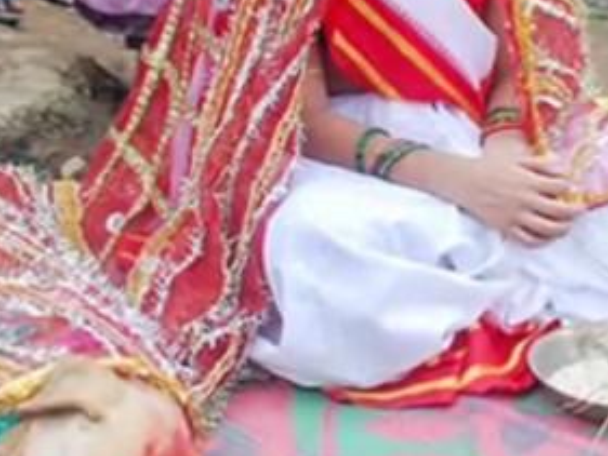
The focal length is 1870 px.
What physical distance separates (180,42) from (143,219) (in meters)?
0.28

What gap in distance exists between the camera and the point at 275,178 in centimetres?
270

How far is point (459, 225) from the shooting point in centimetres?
270

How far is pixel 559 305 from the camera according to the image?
2.80 meters

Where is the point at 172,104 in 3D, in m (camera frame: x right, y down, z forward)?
(-0.20, -0.19, 2.86)

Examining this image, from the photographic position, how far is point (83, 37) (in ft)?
14.4

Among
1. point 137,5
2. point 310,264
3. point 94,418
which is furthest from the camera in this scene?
point 137,5

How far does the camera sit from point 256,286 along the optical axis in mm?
2706

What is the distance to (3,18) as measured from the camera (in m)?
4.44

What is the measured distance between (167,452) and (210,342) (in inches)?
15.9

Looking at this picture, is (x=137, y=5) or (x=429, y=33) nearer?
(x=429, y=33)

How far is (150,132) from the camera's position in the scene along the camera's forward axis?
2.90 metres

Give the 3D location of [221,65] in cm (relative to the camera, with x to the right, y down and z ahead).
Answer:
(-12, -24, 276)

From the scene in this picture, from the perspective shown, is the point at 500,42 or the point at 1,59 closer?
the point at 500,42

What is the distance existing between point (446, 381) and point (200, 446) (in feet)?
1.38

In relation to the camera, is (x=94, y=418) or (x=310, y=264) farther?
(x=310, y=264)

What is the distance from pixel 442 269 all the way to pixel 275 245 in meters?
0.24

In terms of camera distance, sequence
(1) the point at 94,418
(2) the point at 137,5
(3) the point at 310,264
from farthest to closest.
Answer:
1. (2) the point at 137,5
2. (3) the point at 310,264
3. (1) the point at 94,418

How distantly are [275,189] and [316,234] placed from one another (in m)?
0.11

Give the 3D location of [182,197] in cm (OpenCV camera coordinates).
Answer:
(-18, -4, 277)

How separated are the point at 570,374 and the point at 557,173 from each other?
294mm

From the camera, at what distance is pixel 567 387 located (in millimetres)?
2681

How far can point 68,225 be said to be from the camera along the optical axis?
2927mm
